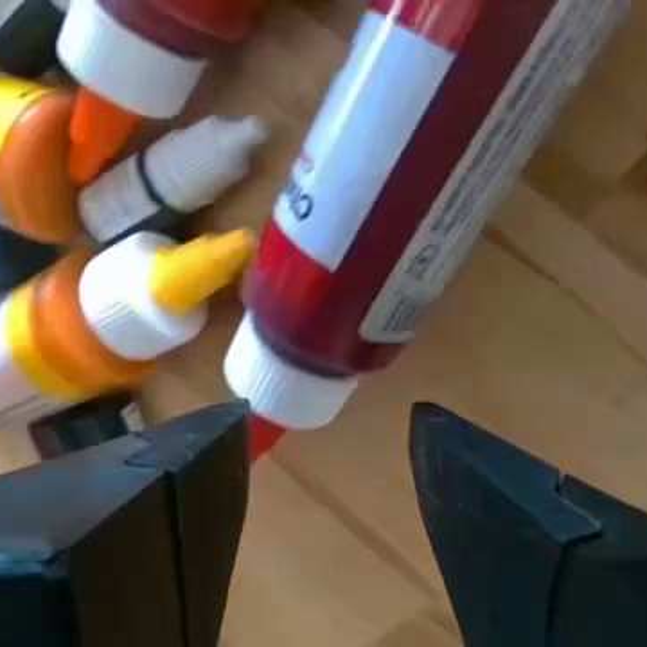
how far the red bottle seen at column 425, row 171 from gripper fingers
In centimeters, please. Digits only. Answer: 4.8
